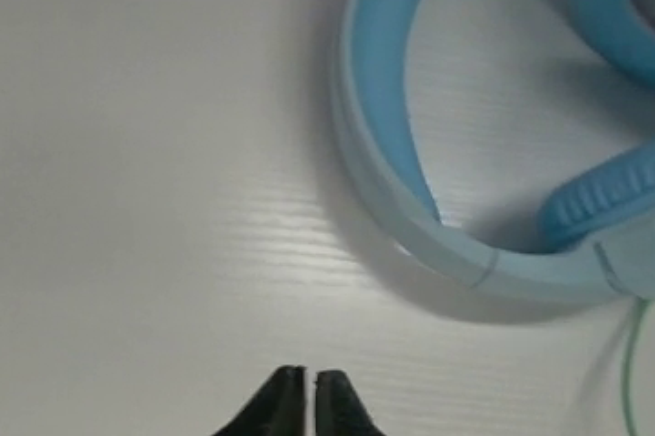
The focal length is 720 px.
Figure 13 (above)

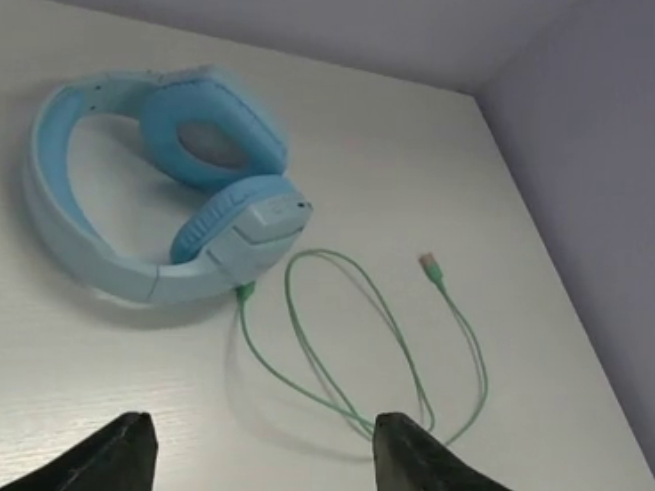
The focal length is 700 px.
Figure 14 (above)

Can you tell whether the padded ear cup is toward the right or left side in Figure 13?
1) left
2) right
2
